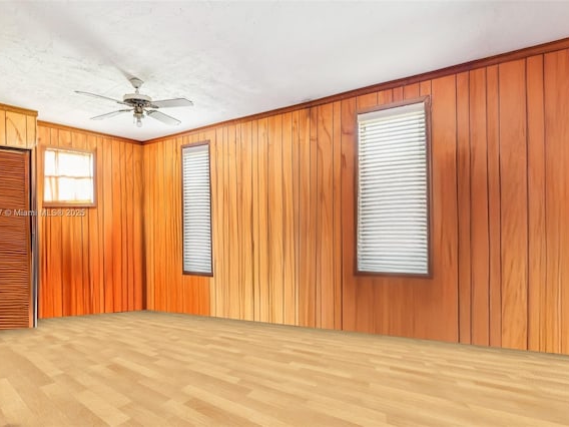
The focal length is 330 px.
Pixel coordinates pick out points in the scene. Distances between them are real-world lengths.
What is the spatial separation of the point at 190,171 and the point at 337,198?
2.54 meters

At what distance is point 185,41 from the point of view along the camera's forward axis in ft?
9.25

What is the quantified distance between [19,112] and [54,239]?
1.80 meters

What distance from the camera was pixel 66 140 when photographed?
16.5 ft

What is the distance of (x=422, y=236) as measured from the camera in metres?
3.54

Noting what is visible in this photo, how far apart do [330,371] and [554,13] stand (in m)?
3.22

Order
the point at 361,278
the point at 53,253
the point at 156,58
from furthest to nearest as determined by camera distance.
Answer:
the point at 53,253, the point at 361,278, the point at 156,58

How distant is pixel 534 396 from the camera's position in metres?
2.14

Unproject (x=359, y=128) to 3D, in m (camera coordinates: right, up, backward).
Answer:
(0.87, 0.99, -3.90)

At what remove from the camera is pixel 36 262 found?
170 inches

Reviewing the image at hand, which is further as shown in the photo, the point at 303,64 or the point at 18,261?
the point at 18,261

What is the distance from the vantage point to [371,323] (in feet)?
12.4

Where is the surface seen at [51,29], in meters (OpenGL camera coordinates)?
(-1.84, 1.45, -2.59)

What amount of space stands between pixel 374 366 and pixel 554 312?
1.72 meters

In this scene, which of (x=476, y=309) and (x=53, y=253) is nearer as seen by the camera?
(x=476, y=309)

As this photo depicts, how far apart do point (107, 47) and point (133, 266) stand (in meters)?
3.82

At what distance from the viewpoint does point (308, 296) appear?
420 cm

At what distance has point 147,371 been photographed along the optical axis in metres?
2.55

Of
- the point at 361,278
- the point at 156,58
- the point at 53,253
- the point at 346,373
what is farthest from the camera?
the point at 53,253

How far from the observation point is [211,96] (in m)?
4.03

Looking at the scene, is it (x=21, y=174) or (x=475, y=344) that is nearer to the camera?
(x=475, y=344)

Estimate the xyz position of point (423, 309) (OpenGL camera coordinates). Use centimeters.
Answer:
(144, -99, -350)

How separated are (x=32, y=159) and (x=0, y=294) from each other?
1739mm
